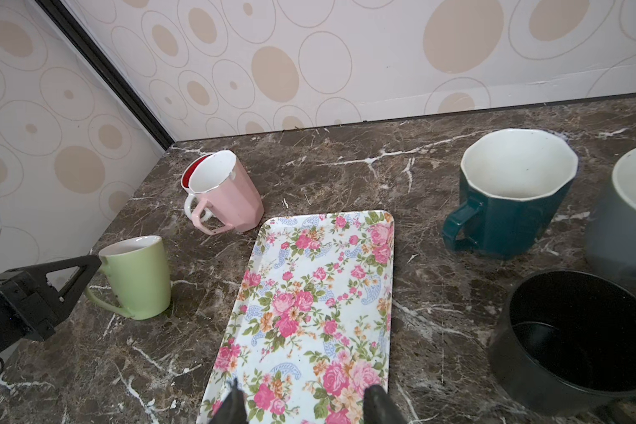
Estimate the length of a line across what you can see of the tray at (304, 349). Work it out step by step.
Real size ~ 21.1 cm
Edges: (227, 325), (388, 355)
Apparent size = sqrt((388 - 227)**2 + (355 - 325)**2) = 164 px
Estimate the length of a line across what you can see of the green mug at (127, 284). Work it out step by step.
Real size ~ 11.0 cm
Edges: (119, 242), (134, 319)
Apparent size = sqrt((134 - 119)**2 + (319 - 242)**2) = 78 px
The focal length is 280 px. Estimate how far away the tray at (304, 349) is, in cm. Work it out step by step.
Distance = focal length * real size / apparent size = 280 * 21.1 / 164 = 36.0 cm
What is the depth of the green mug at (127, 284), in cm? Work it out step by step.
Distance = focal length * real size / apparent size = 280 * 11.0 / 78 = 39.5 cm
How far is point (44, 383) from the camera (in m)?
0.472
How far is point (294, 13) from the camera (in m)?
0.476
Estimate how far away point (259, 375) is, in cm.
34.1
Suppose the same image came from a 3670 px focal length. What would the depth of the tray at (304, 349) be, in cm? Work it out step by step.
Distance = focal length * real size / apparent size = 3670 * 21.1 / 164 = 472.2 cm
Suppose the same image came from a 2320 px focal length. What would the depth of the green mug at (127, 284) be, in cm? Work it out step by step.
Distance = focal length * real size / apparent size = 2320 * 11.0 / 78 = 327.2 cm
